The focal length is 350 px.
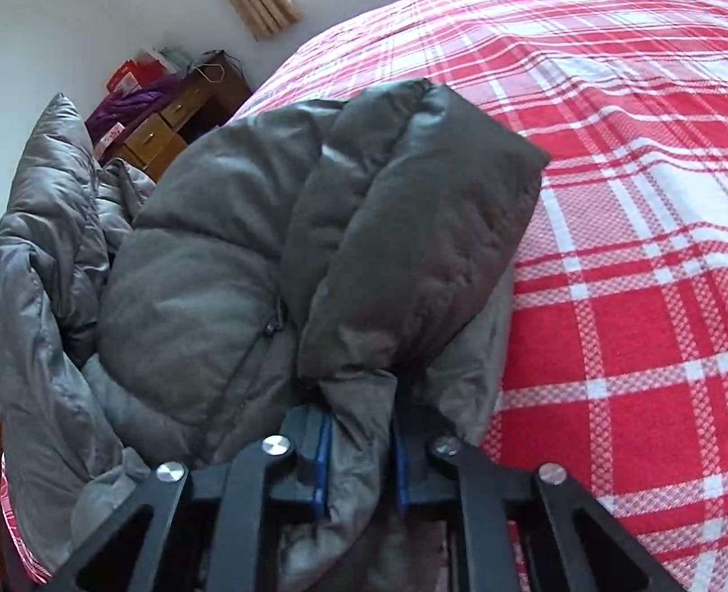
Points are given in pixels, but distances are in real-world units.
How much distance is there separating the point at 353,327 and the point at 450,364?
0.108 ft

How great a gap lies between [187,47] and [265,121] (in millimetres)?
2637

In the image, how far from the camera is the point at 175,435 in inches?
4.39

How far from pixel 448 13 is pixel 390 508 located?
74.7 centimetres

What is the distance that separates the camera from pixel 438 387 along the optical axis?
0.332 ft

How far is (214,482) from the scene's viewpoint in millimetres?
67

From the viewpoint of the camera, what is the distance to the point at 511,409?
112 mm

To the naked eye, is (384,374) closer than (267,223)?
Yes

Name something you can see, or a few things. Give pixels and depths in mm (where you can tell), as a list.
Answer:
- red plaid bed (653,188)
- large grey puffer jacket (268,245): 133 mm
- wooden dresser (173,121): 1483 mm

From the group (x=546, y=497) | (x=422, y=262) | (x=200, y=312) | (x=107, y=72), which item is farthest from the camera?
(x=107, y=72)

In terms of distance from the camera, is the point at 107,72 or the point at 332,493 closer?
the point at 332,493

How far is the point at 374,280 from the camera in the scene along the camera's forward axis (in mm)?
96

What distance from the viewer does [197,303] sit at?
0.123 metres

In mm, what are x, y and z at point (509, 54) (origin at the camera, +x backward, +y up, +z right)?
(-274, 251, 152)

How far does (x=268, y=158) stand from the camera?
0.138 metres

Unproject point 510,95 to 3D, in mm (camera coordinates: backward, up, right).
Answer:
(-232, 163, 120)

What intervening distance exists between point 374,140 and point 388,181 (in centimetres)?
2.4

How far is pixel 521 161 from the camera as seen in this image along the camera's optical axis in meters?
0.096
